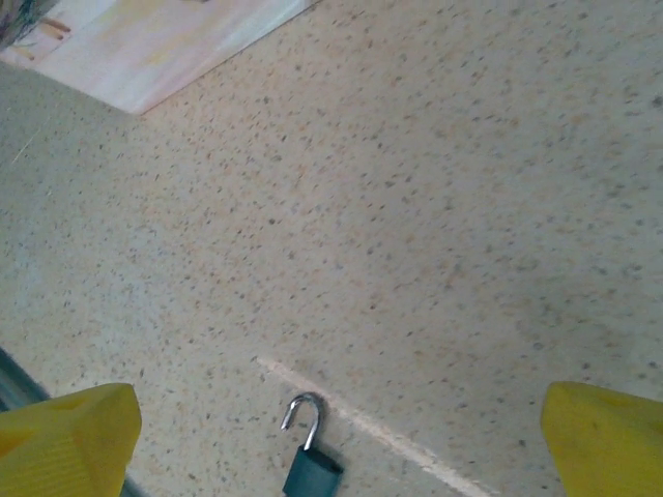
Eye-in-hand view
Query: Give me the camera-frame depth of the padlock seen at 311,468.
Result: about 19.3 cm
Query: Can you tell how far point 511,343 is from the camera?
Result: about 17.0 cm
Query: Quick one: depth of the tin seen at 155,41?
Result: about 22.9 cm
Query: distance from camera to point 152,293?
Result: about 26.9 cm
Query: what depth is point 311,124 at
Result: about 22.6 cm
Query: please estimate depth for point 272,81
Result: about 24.2 cm
